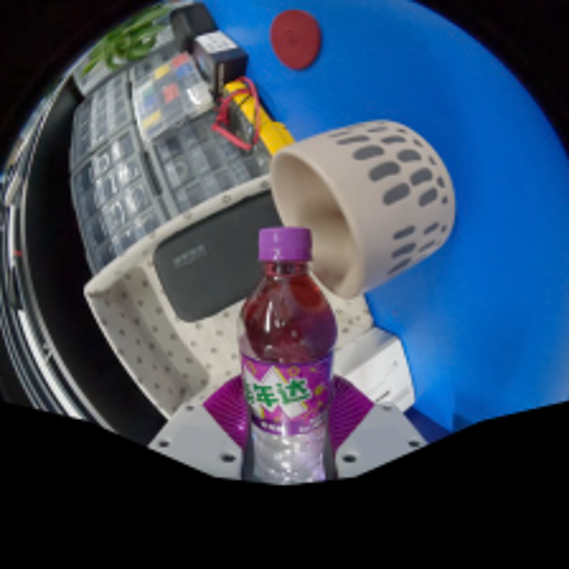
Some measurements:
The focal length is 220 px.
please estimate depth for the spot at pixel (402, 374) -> I'd say 26.4 cm.
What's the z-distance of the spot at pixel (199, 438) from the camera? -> About 7.0 cm.
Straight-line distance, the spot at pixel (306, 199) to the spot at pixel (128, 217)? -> About 31.0 cm apart.
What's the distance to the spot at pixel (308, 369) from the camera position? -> Around 9.5 cm.
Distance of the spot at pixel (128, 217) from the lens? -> Approximately 28.7 cm.
